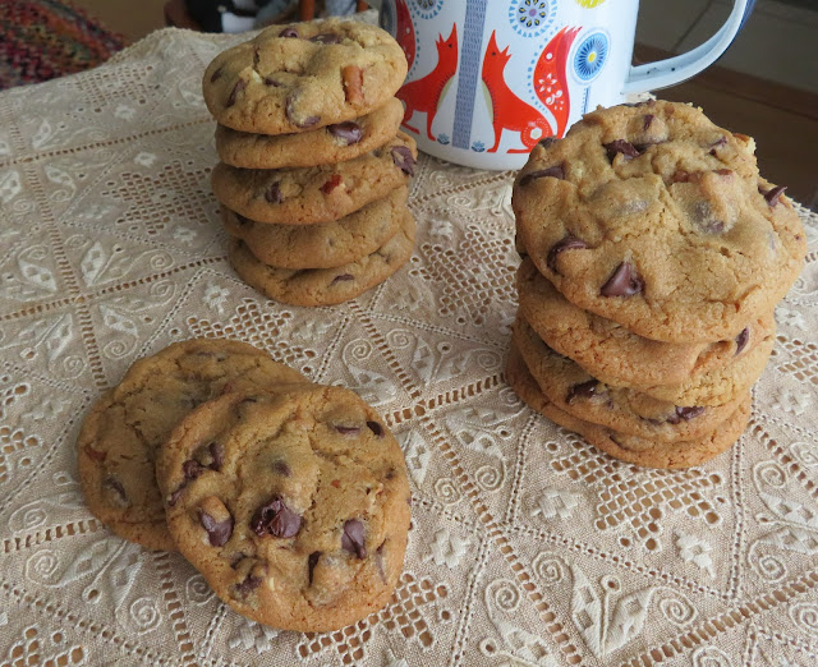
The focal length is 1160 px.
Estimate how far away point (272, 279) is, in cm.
43.0
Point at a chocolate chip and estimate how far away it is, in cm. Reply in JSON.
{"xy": [275, 519], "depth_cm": 33.6}
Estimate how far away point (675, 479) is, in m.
0.386
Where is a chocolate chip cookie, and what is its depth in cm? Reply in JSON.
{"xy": [658, 224], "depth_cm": 35.2}
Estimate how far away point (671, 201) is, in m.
0.355
